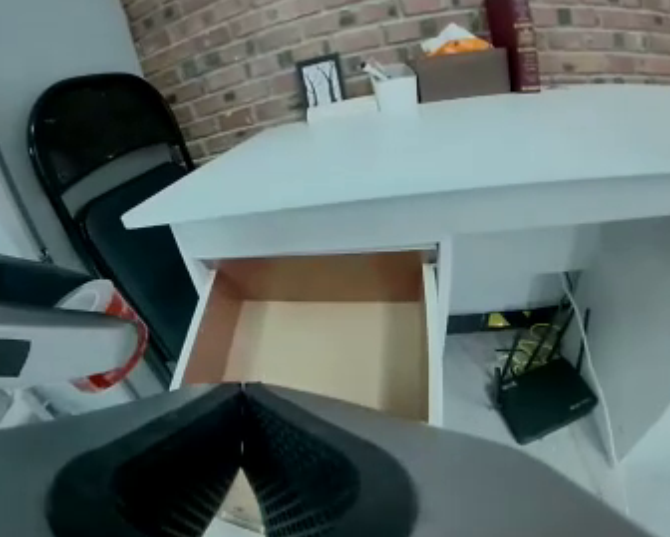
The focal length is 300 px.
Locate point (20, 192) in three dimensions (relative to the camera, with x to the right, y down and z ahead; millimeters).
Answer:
(-519, -119, 322)

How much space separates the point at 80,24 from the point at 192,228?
2.056 feet

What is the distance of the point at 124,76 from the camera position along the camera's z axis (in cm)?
49.2

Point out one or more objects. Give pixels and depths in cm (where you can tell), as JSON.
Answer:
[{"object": "black chair", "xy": [100, 178], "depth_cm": 46.6}, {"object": "brown box", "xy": [467, 74], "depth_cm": 57.2}, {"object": "black router", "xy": [539, 390]}, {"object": "dark red book", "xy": [509, 34]}]

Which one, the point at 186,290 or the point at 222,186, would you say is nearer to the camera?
the point at 222,186

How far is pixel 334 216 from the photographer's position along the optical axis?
310mm

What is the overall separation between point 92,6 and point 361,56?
0.691m

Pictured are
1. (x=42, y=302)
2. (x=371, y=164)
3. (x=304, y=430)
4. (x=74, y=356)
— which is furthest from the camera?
(x=371, y=164)

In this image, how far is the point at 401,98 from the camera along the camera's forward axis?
611mm

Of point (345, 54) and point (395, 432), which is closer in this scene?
point (395, 432)

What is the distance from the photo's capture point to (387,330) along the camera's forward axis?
1.393 ft

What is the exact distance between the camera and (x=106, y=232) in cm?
46.7

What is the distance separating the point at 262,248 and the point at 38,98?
488mm

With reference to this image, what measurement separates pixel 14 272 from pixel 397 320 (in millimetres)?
422

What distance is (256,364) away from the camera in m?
0.428

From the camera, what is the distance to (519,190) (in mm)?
291

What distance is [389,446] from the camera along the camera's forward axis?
0.072 metres

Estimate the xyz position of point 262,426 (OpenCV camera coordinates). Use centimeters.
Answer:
(-2.2, 5.3, 9.4)
